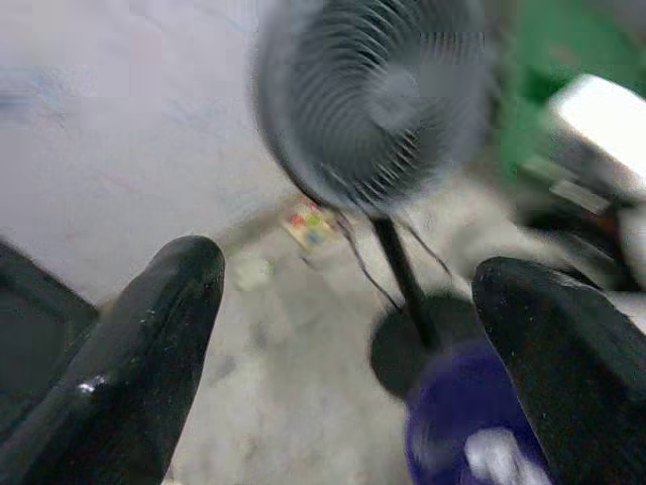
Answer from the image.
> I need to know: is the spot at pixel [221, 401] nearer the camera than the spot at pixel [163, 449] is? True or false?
false
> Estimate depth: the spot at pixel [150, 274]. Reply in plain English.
Close to 0.076 m.
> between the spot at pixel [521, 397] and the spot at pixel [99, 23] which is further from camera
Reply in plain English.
The spot at pixel [99, 23], by depth.
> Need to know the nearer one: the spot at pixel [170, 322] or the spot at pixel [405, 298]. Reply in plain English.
Should be the spot at pixel [170, 322].
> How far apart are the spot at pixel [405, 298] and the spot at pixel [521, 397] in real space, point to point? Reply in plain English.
0.714 m
